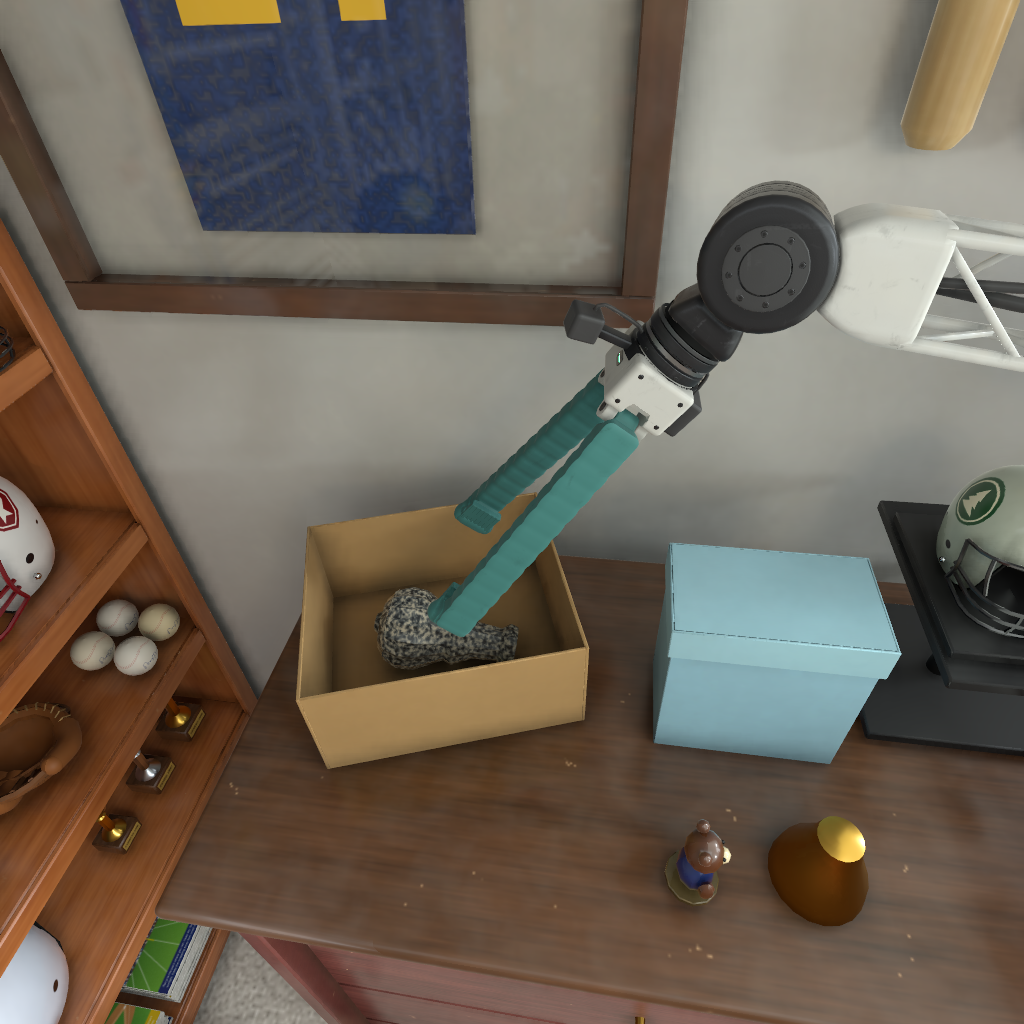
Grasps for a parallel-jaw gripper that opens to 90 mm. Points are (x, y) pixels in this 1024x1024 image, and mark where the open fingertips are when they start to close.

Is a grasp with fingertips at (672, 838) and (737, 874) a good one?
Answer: Yes

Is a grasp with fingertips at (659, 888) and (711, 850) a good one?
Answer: No

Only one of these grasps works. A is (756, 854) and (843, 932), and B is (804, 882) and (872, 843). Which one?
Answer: B

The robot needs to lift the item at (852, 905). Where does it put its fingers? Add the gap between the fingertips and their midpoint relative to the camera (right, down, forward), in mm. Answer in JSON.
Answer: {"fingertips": [[793, 812], [878, 887]], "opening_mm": 85, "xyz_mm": [297, 309, 609]}

